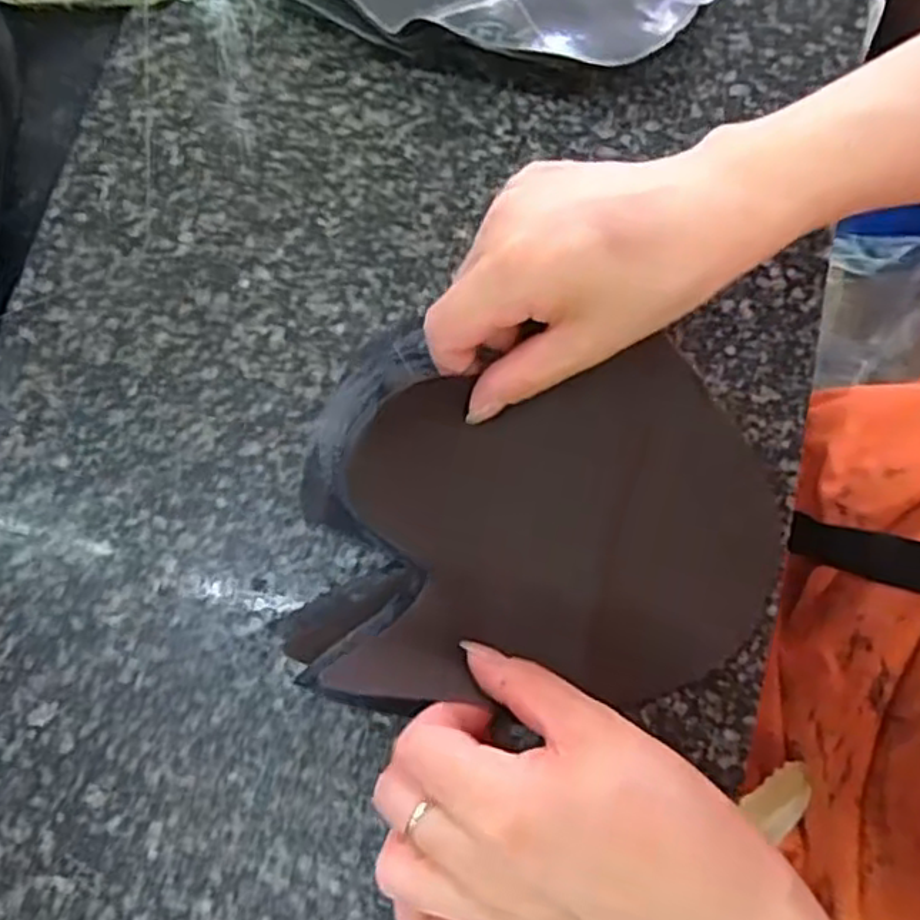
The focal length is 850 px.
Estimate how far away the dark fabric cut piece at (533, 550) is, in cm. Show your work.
Endpoints: (304, 506), (781, 506)
Physical span ≈ 18.5 cm
Span in pixels = 781 - 304 = 477 px
Depth = focal length * physical span / span in pixels = 850 * 18.5 / 477 = 33.0 cm
